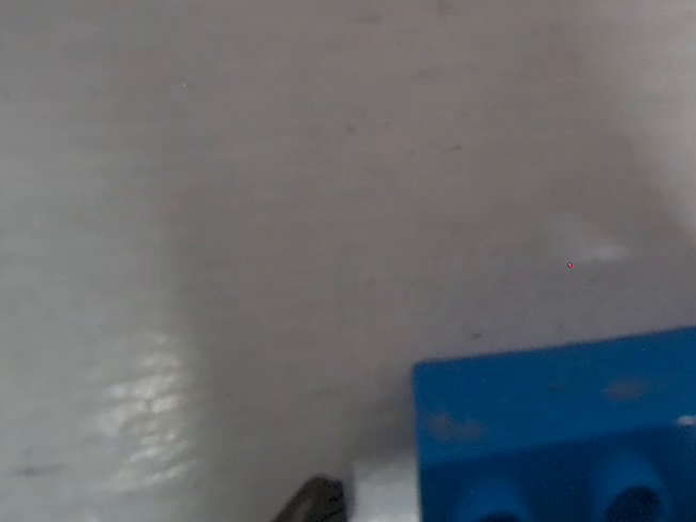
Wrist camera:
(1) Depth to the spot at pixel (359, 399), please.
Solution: 10.6 cm
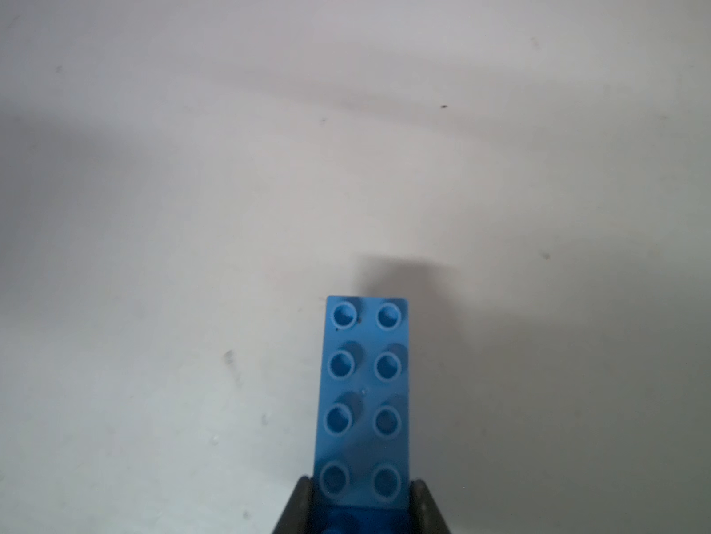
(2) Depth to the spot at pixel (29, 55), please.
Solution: 16.9 cm
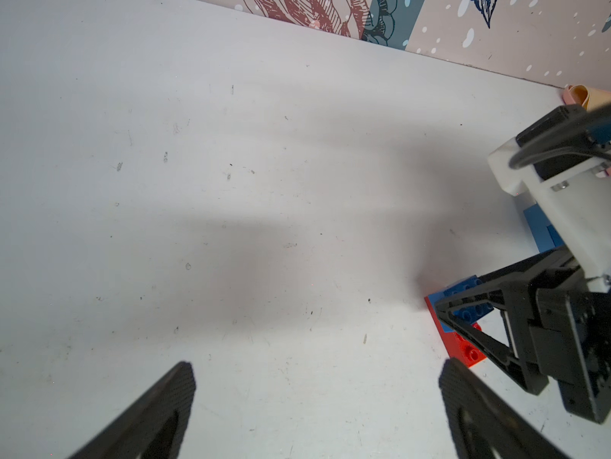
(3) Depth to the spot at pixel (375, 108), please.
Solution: 35.8 cm
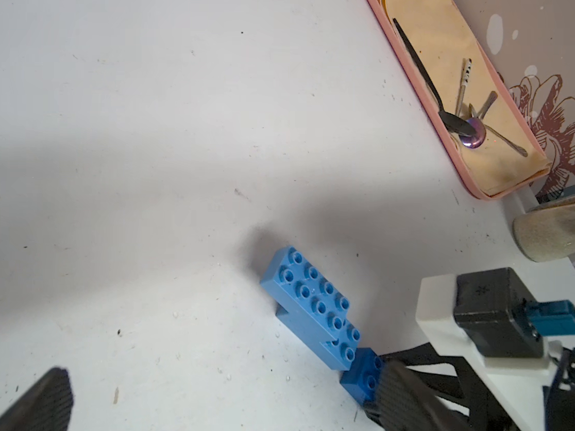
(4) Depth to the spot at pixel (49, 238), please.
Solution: 20.1 cm
